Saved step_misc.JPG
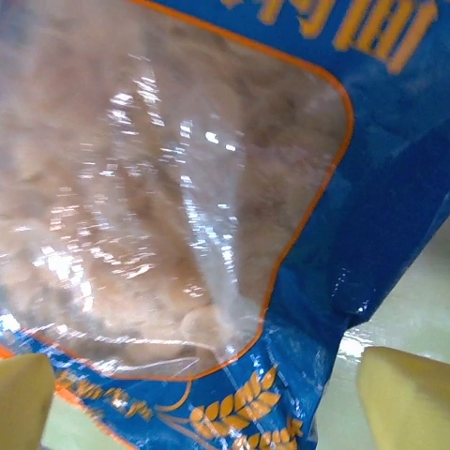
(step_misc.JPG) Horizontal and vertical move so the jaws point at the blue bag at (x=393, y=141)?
right: 3.9cm, up: 5.6cm

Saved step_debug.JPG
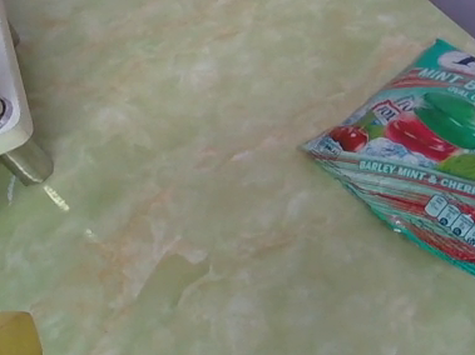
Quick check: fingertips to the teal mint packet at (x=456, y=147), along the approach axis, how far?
approximately 18.5cm

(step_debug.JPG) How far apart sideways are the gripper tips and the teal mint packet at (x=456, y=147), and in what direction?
right: 10.5cm

